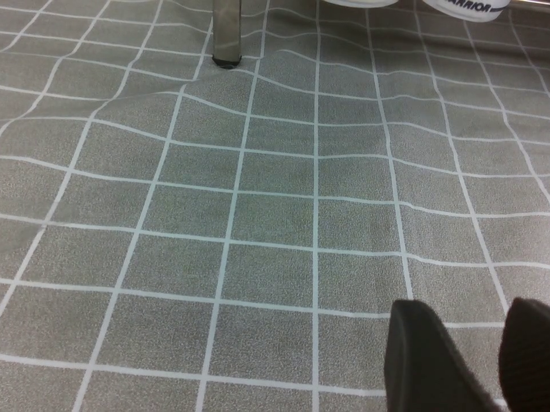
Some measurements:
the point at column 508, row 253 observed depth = 0.294 metres
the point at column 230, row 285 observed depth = 0.258 metres
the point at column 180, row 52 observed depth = 0.427 metres
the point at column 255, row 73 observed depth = 0.412 metres
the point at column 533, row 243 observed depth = 0.302 metres
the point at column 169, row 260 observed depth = 0.266 metres
